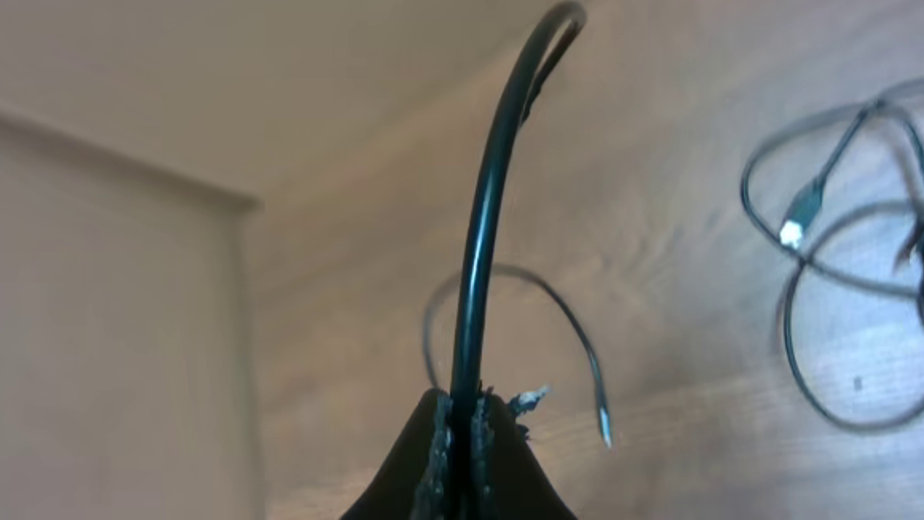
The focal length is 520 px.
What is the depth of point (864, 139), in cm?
37.0
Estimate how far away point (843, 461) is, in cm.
33.8
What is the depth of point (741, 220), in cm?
40.2
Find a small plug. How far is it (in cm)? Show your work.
Pixel: (808, 201)
Opposite edges: (783, 245), (820, 180)
Span in pixels = sqrt((820 - 783)^2 + (245 - 180)^2) = 75 px
True span ≈ 5.5 cm
Distance = focal length * true span / span in pixels = 520 * 5.5 / 75 = 38.1 cm
